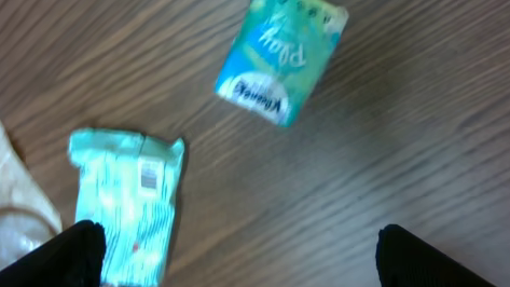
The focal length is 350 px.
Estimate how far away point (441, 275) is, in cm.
6.6
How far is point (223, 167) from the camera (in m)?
0.253
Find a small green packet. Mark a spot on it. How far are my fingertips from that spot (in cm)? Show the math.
Where the fingertips would meet: pixel (246, 241), depth ≈ 9.5 cm
Small green packet: pixel (128, 163), depth ≈ 23.9 cm
Forward = object depth − fingertip depth = 23.9 − 9.5 = 14.4 cm
Right of the fingertips ≈ -8.1 cm
Down from the fingertips ≈ 0.0 cm
Distance = √(forward² + right² + down²) = √(14.4² + (-8.1)² + 0.0²) = 16.5 cm
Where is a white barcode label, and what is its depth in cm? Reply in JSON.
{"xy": [150, 166], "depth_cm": 23.9}
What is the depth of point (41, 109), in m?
0.263
